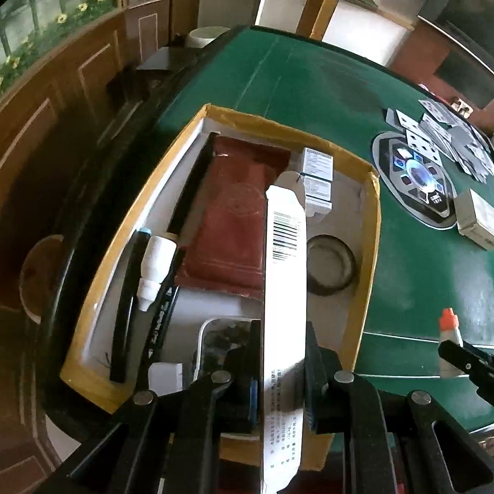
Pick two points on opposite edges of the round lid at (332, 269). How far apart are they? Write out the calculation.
Physical size ≈ 5.8 cm
Opposite edges: (332, 235), (332, 294)
Size in pixels = 294 − 235 = 59 px
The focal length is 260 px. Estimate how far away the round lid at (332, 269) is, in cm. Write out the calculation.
Depth = focal length × physical size ÷ size in pixels = 260 × 5.8 ÷ 59 = 25.6 cm
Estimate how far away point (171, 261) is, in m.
0.21
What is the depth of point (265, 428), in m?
0.08
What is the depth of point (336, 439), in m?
0.21
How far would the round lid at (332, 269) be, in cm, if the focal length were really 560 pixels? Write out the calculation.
Depth = focal length × physical size ÷ size in pixels = 560 × 5.8 ÷ 59 = 55.1 cm
